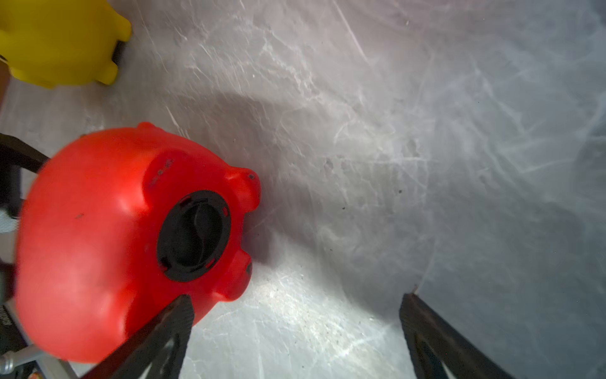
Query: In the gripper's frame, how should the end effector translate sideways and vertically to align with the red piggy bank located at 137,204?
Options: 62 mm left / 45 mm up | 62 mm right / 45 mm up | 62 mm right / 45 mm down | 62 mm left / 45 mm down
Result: 62 mm left / 45 mm up
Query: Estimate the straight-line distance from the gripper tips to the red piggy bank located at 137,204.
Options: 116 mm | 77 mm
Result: 77 mm
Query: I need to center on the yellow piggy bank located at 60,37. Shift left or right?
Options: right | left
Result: left
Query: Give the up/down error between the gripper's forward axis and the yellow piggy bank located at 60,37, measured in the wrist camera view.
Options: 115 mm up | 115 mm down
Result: 115 mm up
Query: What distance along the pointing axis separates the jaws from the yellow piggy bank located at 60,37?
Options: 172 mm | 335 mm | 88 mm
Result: 172 mm
